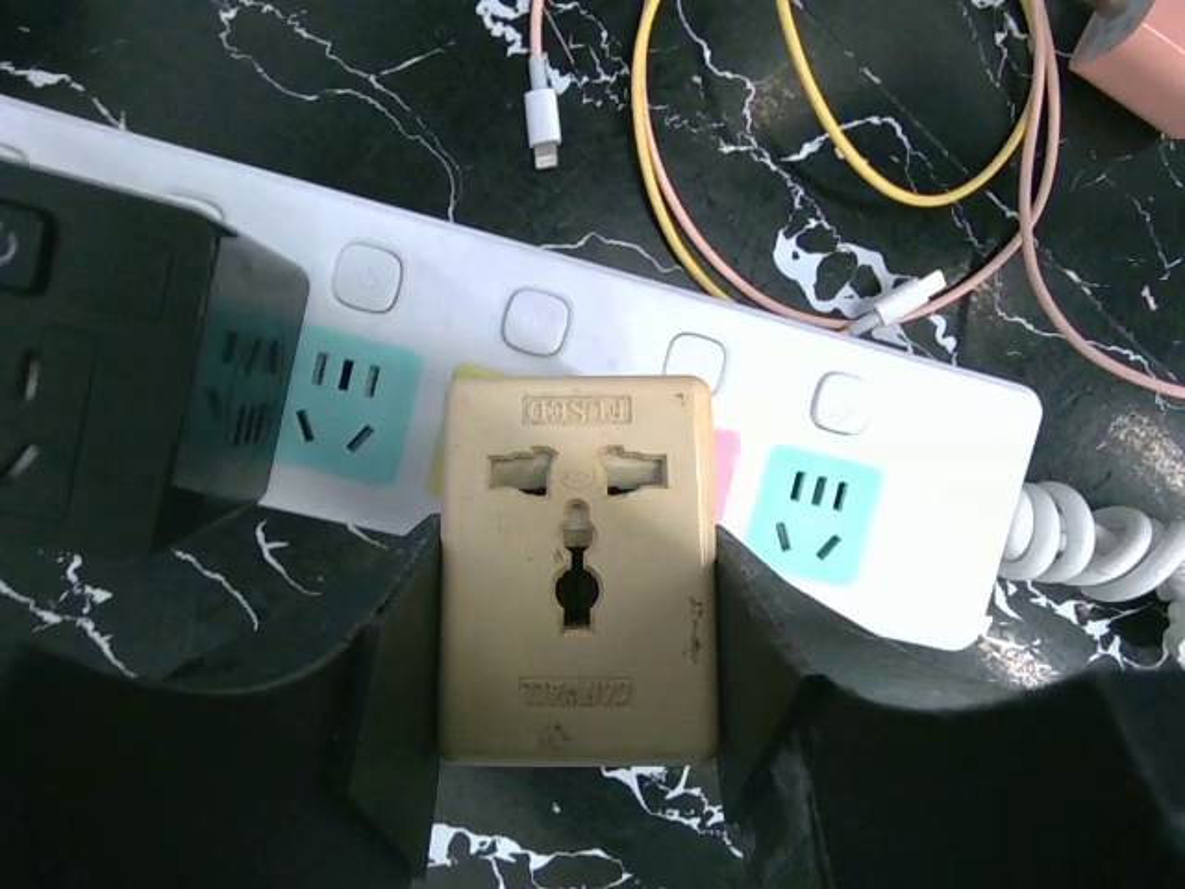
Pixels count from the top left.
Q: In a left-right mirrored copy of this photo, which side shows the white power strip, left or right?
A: left
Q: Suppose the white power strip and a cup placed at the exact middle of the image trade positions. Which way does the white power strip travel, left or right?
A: left
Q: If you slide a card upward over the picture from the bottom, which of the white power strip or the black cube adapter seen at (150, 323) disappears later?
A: the black cube adapter
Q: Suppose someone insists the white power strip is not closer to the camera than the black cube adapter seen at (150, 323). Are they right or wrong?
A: right
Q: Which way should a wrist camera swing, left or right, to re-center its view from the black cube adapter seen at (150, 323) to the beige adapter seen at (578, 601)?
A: right
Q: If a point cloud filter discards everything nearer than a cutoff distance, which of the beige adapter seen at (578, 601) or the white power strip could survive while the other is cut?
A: the white power strip
